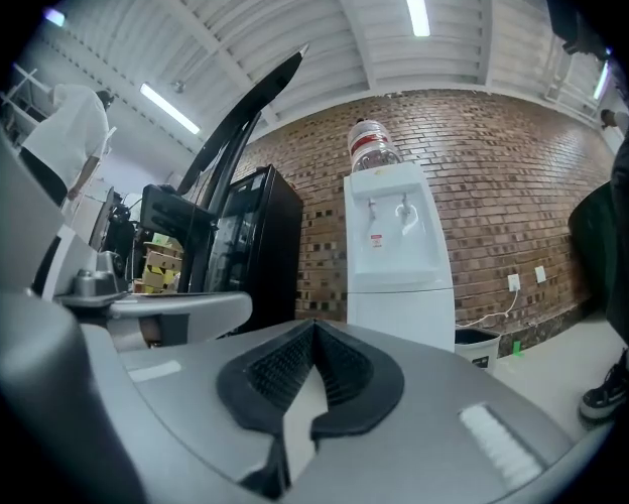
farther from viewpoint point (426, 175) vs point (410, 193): point (426, 175)
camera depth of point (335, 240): 36.1 in
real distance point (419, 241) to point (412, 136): 42.5 in
